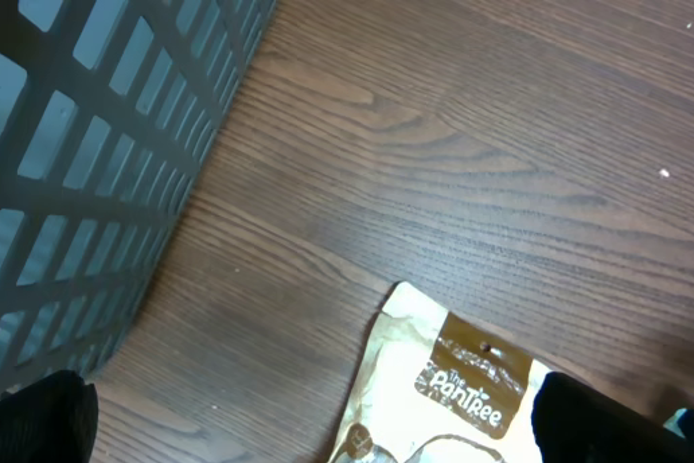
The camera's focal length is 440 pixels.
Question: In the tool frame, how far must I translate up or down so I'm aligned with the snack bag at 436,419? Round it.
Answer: Down 17 cm

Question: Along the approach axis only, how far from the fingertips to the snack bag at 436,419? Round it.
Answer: 15 cm

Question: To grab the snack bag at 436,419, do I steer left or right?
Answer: Right

